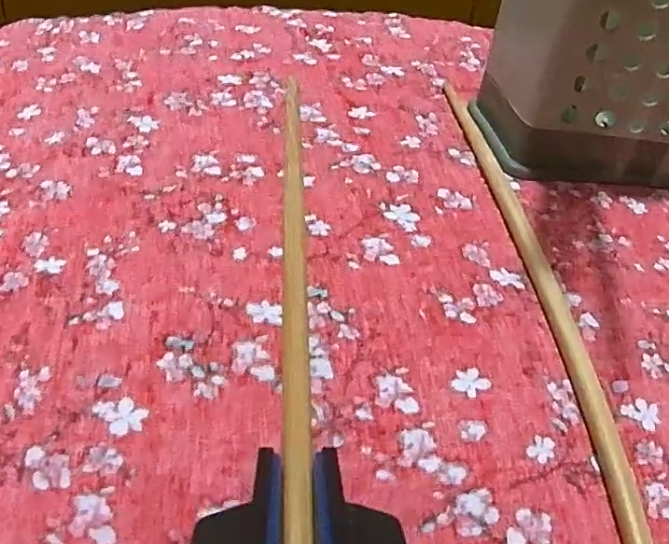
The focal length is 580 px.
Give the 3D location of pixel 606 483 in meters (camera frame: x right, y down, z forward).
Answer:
(0.074, 0.055, 0.134)

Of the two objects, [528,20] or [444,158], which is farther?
[444,158]

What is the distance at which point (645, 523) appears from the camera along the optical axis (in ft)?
0.405

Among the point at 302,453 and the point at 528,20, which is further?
the point at 528,20

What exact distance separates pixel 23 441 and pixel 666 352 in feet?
0.641

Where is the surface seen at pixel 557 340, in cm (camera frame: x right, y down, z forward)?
(6.9, 2.0, 16.7)

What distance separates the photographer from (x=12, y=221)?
6.89 inches

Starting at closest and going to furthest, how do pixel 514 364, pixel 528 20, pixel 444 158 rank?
pixel 514 364, pixel 528 20, pixel 444 158

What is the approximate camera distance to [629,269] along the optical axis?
0.194 meters

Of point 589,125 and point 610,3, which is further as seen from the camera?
point 589,125

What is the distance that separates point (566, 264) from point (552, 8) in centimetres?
9.2

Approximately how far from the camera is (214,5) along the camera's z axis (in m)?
1.218

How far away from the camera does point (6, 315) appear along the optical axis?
0.484ft

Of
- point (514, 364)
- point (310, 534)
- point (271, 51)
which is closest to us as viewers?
point (310, 534)

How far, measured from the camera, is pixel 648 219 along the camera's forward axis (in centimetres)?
22.0

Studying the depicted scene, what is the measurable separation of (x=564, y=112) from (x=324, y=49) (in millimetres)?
131

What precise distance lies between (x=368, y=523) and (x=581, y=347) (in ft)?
0.330

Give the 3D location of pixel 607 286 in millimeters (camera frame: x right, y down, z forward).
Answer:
(97, 3, 186)

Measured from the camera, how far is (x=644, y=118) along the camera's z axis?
0.690 ft

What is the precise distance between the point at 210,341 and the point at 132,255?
0.138 ft

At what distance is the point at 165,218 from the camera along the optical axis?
183mm

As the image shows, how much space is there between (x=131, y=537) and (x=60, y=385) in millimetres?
46

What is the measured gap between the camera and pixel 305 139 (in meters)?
0.223
